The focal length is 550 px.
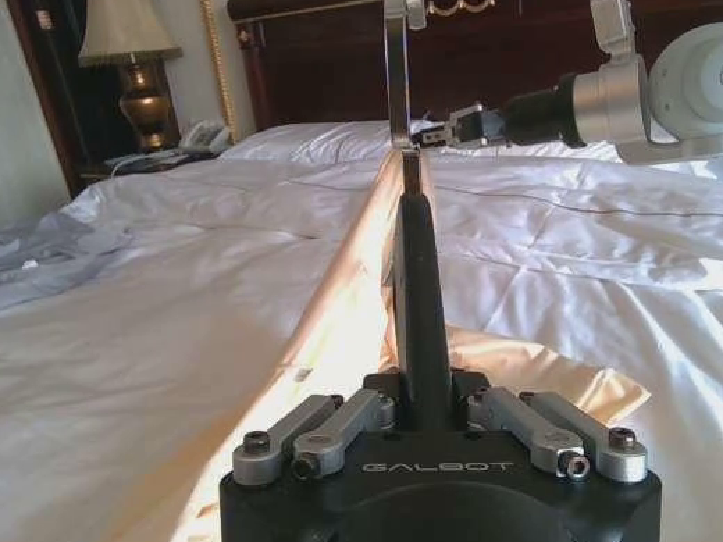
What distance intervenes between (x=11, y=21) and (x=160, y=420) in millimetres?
3537

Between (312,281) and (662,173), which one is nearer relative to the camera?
(312,281)

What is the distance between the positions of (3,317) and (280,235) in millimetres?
501

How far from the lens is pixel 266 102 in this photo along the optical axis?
239.8 centimetres

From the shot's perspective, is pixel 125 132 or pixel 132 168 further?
pixel 125 132

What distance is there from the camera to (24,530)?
0.50 m

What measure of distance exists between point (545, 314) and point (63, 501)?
581mm

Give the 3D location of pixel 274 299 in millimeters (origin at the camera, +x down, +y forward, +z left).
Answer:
(44, 866, 134)

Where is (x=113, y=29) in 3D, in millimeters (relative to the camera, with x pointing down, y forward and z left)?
(-1015, 2323, 1041)

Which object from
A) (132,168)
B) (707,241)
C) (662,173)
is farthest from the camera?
(132,168)

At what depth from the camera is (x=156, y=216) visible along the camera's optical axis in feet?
4.80

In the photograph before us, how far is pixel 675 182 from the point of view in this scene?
0.99m

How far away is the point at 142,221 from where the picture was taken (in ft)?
4.77

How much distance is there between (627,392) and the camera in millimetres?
528

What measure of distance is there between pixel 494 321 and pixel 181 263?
0.63 m

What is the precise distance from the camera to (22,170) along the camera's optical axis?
3.39 m

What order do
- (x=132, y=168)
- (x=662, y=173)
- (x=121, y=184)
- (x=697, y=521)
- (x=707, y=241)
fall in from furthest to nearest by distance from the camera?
(x=132, y=168), (x=121, y=184), (x=662, y=173), (x=707, y=241), (x=697, y=521)

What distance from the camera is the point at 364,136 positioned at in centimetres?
184.8

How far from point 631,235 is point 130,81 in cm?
236.1

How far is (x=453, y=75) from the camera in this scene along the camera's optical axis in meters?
1.91

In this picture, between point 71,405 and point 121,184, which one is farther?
point 121,184

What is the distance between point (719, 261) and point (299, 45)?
1.89 meters

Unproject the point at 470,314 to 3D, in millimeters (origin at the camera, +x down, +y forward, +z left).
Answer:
(60, 745, -150)
